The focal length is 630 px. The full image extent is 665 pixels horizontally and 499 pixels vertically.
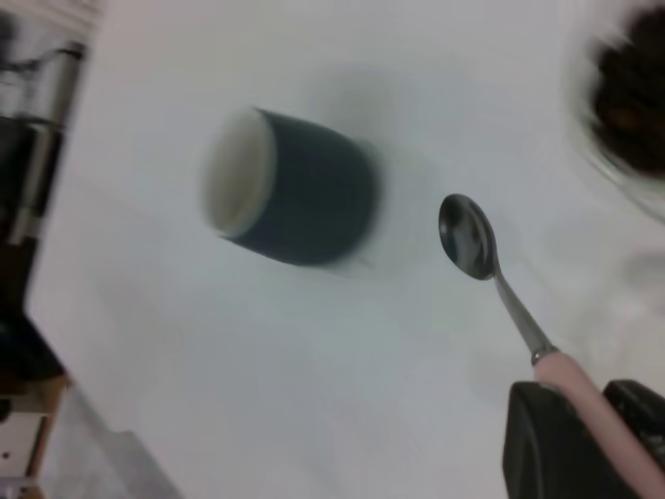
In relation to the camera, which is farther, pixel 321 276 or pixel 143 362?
pixel 143 362

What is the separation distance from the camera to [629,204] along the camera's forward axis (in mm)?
291

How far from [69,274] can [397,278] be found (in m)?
0.573

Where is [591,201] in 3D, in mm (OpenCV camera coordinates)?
(126, -26, 305)

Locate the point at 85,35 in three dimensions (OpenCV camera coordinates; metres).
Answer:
(-0.356, -0.324, 0.940)

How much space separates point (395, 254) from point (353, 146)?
0.268 feet

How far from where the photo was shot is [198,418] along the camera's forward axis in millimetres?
536

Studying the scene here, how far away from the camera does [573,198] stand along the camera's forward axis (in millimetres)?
312

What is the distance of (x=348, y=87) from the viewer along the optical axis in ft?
1.482

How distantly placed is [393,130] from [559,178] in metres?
0.126

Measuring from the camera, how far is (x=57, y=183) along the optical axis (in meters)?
0.911

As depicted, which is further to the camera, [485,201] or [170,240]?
[170,240]

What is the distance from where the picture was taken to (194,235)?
0.589m

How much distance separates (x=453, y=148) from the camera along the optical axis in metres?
0.372

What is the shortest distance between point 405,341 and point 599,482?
0.292 metres

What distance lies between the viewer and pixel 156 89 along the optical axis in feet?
2.301

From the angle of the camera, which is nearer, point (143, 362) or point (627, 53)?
point (627, 53)

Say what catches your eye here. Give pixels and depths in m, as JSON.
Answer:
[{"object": "beans", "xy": [634, 87], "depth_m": 0.230}]
